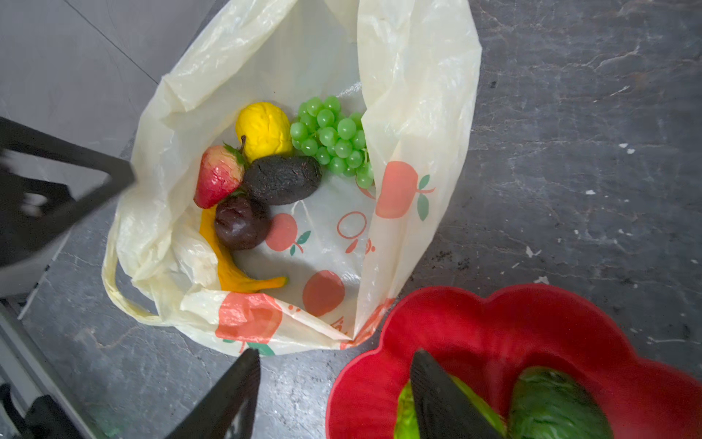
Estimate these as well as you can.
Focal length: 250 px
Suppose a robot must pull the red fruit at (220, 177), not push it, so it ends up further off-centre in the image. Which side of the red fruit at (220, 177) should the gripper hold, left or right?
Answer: left
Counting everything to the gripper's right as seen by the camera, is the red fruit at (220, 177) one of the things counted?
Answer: no
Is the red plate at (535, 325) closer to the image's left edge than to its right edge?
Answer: no
